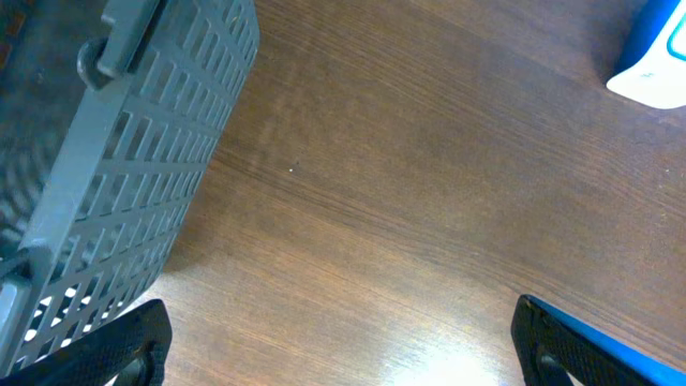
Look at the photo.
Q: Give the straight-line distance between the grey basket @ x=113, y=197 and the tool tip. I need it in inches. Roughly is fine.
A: 7 in
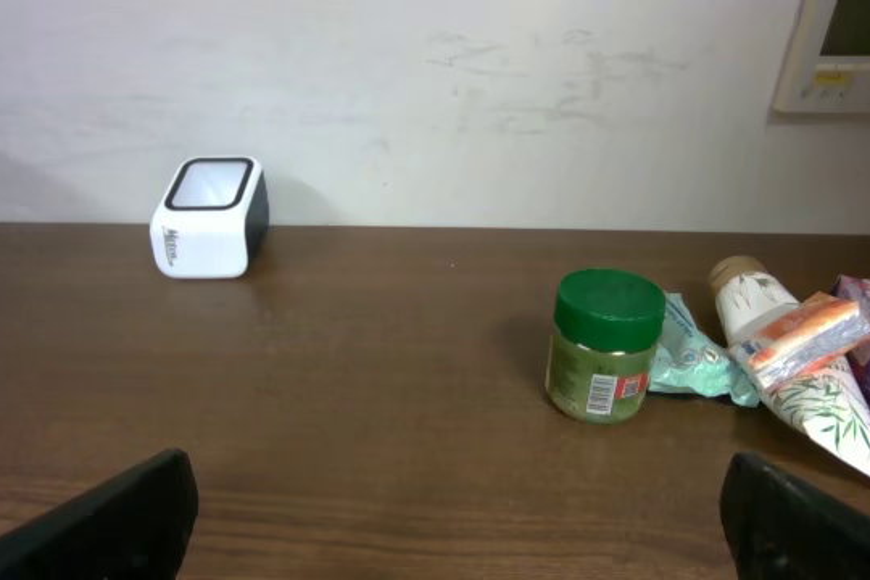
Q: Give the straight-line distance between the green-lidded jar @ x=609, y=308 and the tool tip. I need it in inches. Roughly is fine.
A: 9 in
